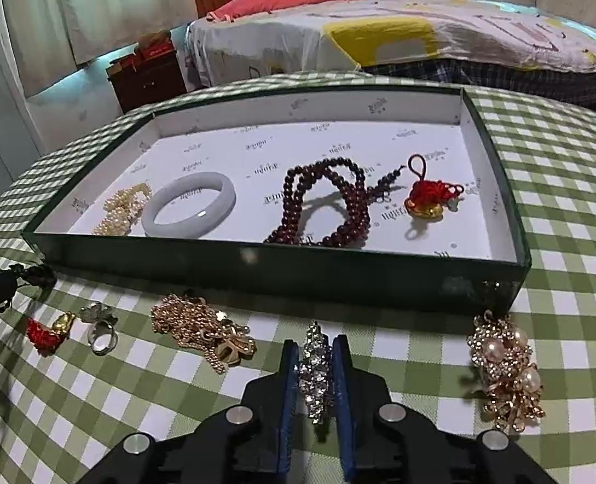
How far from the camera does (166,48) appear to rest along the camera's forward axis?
5.793 feet

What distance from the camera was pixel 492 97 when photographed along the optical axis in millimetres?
302

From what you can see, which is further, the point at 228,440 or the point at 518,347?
the point at 518,347

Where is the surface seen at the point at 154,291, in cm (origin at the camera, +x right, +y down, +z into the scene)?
(-8.1, 2.7, 17.6)

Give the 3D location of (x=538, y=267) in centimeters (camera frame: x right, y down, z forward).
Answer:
(12.4, 1.1, 14.1)

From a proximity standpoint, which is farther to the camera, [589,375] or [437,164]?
[437,164]

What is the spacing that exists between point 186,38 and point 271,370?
2.443m

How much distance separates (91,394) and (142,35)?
2480 mm

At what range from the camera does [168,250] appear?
0.498ft

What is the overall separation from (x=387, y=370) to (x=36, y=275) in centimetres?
24.3

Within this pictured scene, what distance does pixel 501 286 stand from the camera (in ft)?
0.366

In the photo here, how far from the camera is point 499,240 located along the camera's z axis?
0.140 meters

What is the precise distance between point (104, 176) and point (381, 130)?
0.263 metres

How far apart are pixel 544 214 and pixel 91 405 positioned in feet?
0.907

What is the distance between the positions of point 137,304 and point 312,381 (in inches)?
4.44

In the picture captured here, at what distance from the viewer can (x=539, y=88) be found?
2.125ft

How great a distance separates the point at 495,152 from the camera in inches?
6.27

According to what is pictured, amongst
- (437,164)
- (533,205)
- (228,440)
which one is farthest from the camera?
(437,164)

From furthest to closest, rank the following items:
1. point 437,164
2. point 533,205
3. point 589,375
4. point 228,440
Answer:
point 437,164
point 533,205
point 589,375
point 228,440

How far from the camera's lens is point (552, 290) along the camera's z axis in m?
0.129

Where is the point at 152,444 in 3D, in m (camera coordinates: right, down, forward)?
(-0.033, 0.044, 0.059)

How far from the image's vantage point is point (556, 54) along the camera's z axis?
0.620 meters

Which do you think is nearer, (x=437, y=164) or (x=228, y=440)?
(x=228, y=440)
